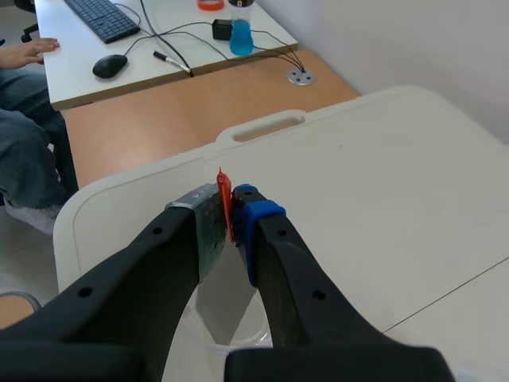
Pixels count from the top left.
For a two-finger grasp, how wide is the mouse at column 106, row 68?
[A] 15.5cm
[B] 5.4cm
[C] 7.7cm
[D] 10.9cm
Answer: [B]
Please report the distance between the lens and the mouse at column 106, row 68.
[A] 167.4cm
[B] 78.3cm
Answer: [B]
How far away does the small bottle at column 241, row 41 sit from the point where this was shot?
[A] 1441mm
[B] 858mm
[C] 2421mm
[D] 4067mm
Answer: [B]
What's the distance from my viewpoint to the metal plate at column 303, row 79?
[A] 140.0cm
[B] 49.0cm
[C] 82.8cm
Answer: [C]
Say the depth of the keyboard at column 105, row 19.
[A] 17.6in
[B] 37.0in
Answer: [B]
